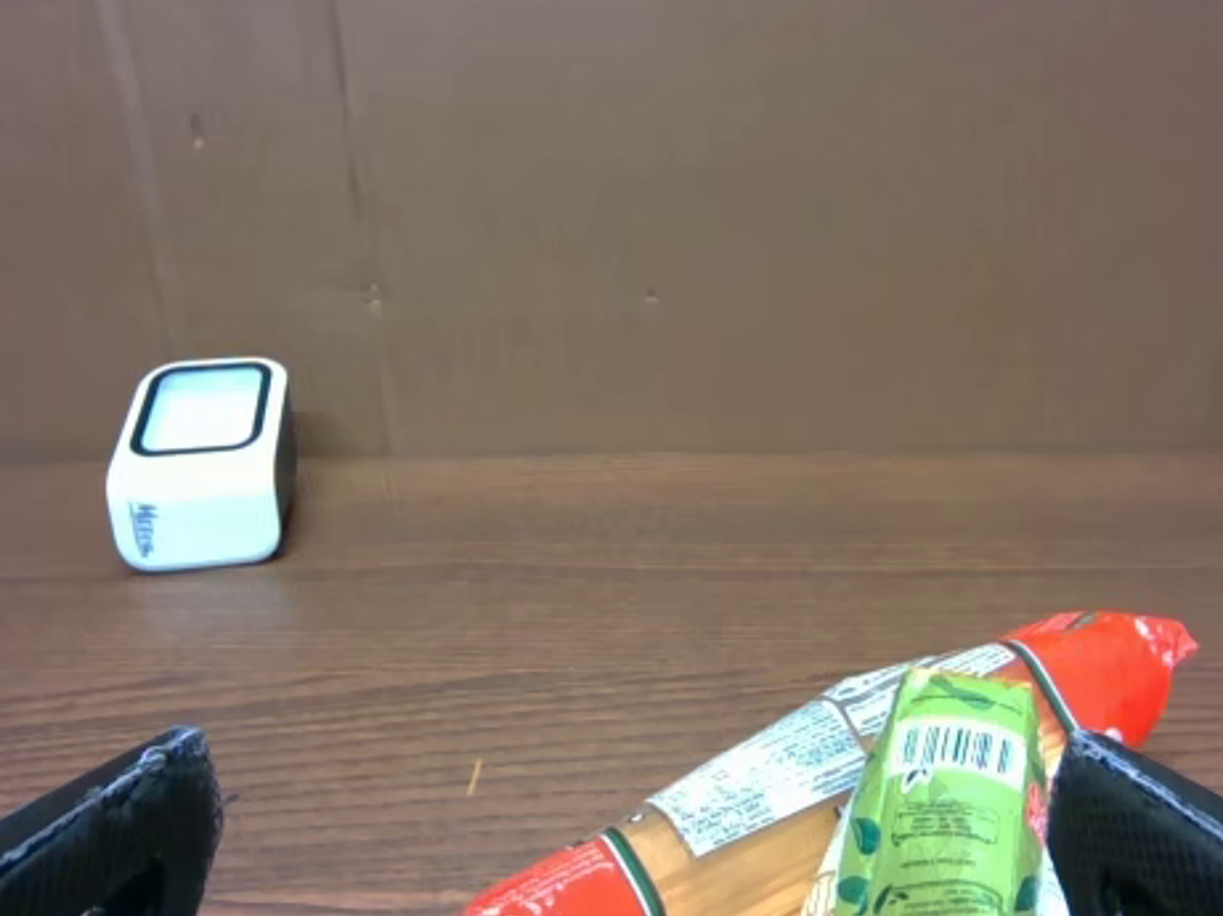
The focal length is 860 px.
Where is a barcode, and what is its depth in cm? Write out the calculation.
Pixel: (940, 744)
Edges: (894, 743), (1026, 757)
Size in pixels = sqrt((1026 - 894)**2 + (757 - 743)**2) = 133 px
Physical size ~ 3.5 cm
Distance from the camera = focal length * physical size / size in pixels = 860 * 3.5 / 133 = 22.6 cm
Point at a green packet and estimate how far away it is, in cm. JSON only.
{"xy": [951, 797], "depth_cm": 22.3}
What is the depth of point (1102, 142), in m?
0.56
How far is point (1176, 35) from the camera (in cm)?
54.0
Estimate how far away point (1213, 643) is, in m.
0.43
